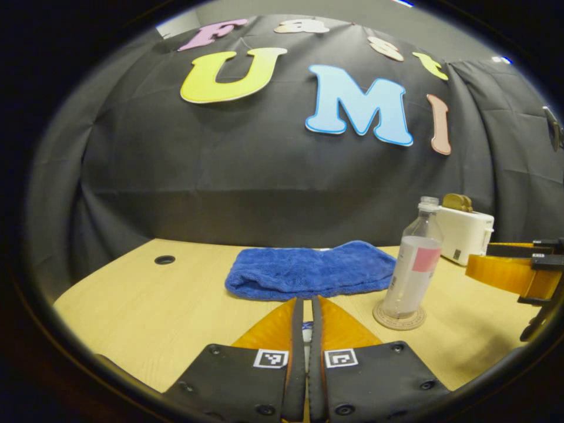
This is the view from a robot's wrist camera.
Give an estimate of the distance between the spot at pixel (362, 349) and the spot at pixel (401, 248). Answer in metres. 0.204
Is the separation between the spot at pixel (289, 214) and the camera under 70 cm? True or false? true
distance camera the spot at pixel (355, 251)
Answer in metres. 0.437
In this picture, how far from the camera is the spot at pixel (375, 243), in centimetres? 57.4
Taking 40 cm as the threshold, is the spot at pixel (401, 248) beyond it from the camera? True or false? false
